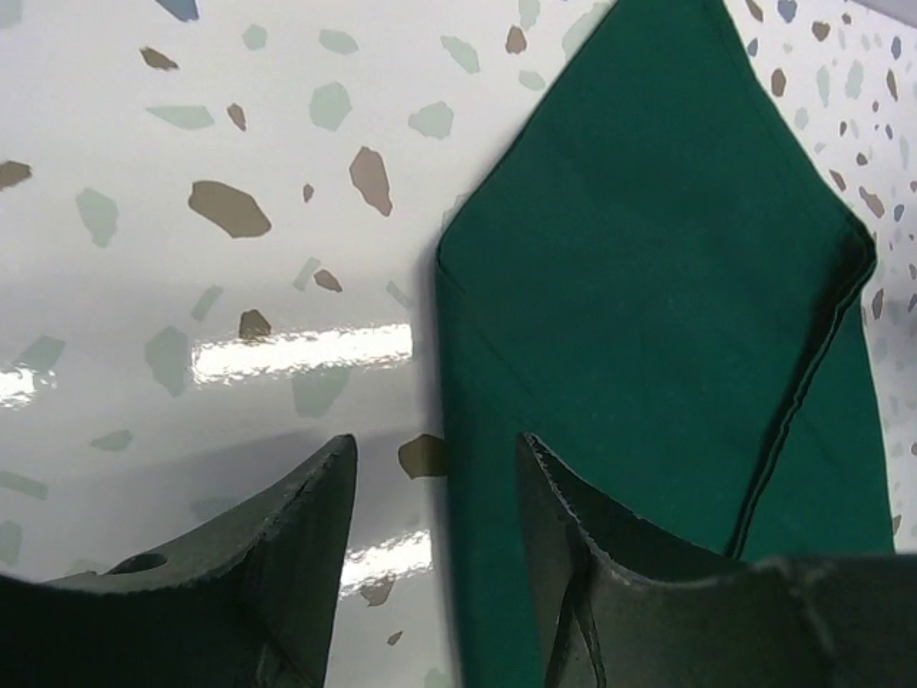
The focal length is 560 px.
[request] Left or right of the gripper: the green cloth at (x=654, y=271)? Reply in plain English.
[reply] Horizontally, the green cloth is offset from the gripper to the right.
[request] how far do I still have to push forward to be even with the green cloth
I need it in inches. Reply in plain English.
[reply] Depth-wise, along the approach, the green cloth lies in front of the fingers by 3.6 in.
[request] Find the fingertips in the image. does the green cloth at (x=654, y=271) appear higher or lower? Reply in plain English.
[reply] In the image, the green cloth at (x=654, y=271) appears higher than the fingertips.
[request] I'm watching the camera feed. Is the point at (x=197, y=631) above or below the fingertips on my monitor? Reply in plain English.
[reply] In the picture, the point at (x=197, y=631) is below the fingertips.
